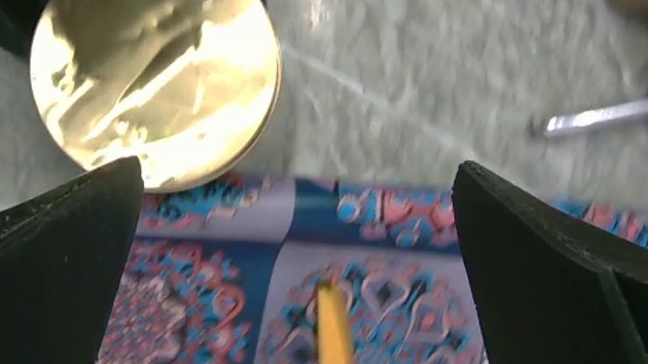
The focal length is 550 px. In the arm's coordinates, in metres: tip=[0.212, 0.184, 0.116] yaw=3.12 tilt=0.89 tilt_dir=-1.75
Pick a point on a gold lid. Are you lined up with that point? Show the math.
Gold lid: at (155, 53)
Where the gripper would land, going straight down: (260, 144)
Offset right in the picture ≈ -0.041 m
Offset up in the picture ≈ 0.035 m
Picture right, in the arm's axes = (cos(yaw), sin(yaw)) = (cos(3.12), sin(3.12)) = (-1.000, 0.022)
Picture up, in the arm's axes = (-sin(yaw), cos(yaw)) = (-0.022, -1.000)
Move = offset right * picture right + offset up * picture up = -0.041 * (-1.000, 0.022) + 0.035 * (-0.022, -1.000) = (0.040, -0.036) m
Goal = tip + move = (0.212, 0.184) + (0.040, -0.036) = (0.252, 0.148) m
Length of the move = sqrt(0.040^2 + (-0.036)^2) = 0.054 m
Lined up (within 0.02 m)? 0.054 >= 0.02, so no
